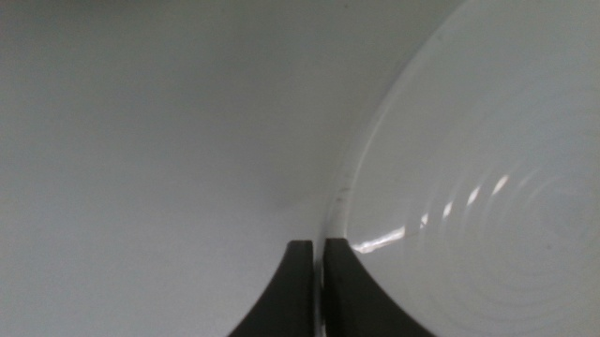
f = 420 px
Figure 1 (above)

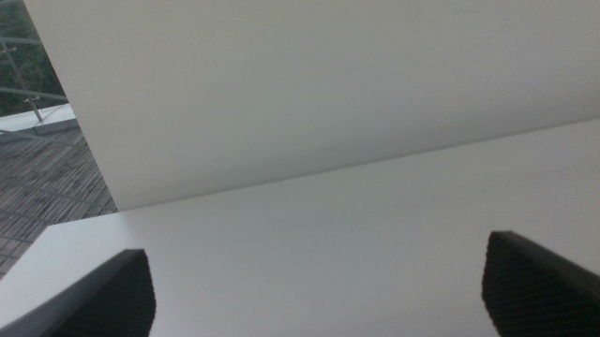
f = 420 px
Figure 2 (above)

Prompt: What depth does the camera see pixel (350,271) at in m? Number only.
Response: 0.406

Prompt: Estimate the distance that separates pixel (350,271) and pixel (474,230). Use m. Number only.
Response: 0.136

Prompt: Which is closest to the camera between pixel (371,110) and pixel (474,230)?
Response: pixel (474,230)

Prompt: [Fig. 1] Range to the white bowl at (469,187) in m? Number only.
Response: 0.127

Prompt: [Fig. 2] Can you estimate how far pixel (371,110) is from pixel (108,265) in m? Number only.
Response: 0.547

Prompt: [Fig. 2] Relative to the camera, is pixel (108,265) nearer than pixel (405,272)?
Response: Yes

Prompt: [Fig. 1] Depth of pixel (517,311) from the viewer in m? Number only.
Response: 0.151

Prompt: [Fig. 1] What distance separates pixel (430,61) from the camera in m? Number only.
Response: 0.118

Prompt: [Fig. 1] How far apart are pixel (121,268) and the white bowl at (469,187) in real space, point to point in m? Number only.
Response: 0.109

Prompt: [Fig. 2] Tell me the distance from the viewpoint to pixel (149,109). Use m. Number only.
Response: 0.584

